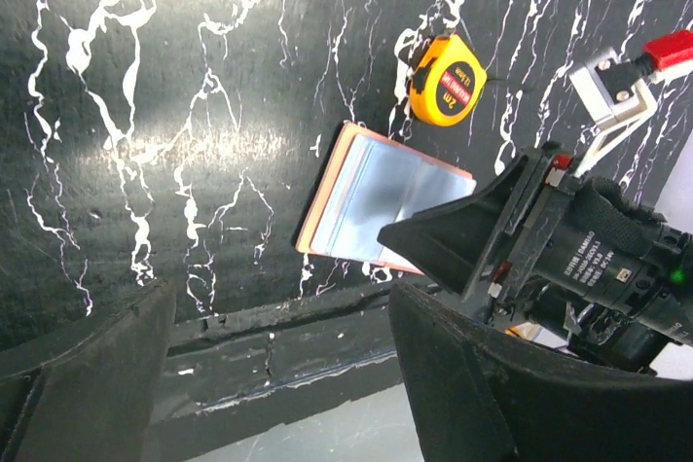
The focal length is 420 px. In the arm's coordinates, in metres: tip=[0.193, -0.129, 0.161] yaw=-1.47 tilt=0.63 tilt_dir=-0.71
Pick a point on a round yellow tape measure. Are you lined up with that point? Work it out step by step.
Round yellow tape measure: pixel (450, 73)
Going straight down, the gripper lands at: (173, 173)
Offset right in the image ≈ 0.203 m
Offset up in the image ≈ 0.055 m
Image right, in the arm's axes = (cos(yaw), sin(yaw)) = (cos(-1.47), sin(-1.47)) = (0.101, -0.995)
Image up, in the arm's axes = (-sin(yaw), cos(yaw)) = (0.995, 0.101)
Move = offset right · image right + offset up · image up = 0.203 · (0.101, -0.995) + 0.055 · (0.995, 0.101) = (0.075, -0.196) m
New position = tip + move = (0.193, -0.129) + (0.075, -0.196) = (0.268, -0.325) m
Length of the move = √(0.075² + (-0.196)²) = 0.210 m
Lined up (within 0.02 m)? 0.210 ≥ 0.02, so no
